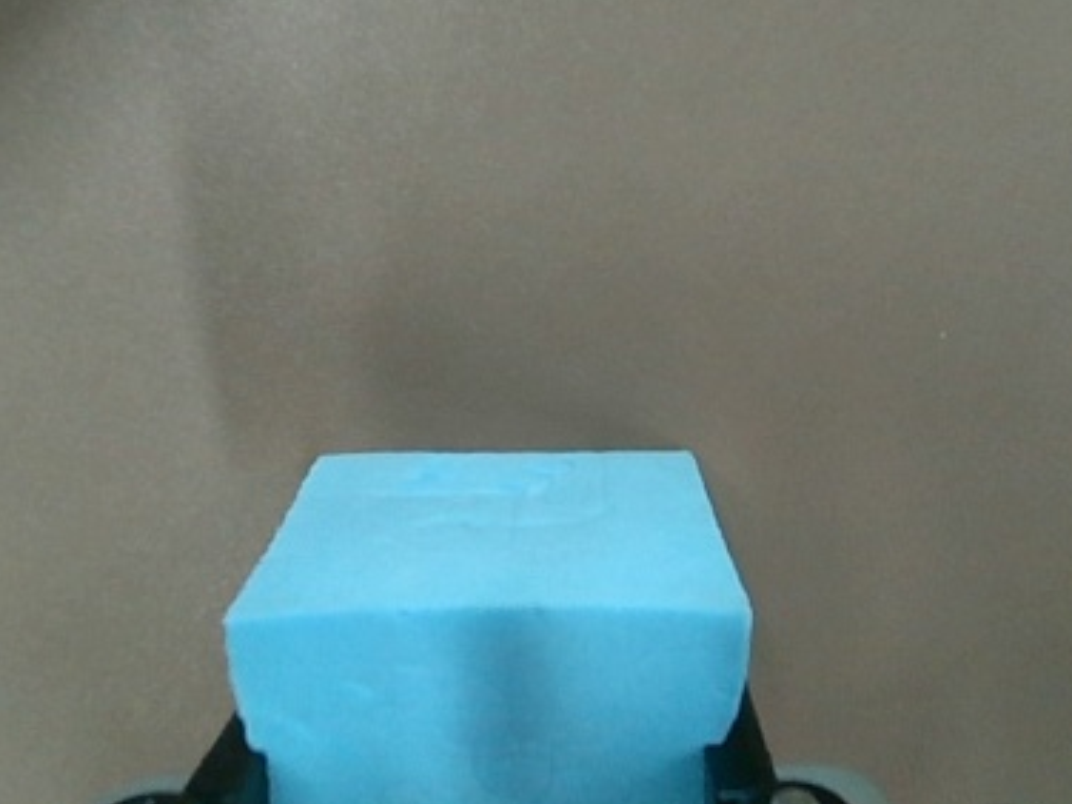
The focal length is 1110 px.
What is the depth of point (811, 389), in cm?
18.1
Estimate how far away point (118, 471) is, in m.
0.18
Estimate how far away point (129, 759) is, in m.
0.19
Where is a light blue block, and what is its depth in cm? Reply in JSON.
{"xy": [488, 648], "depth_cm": 12.7}
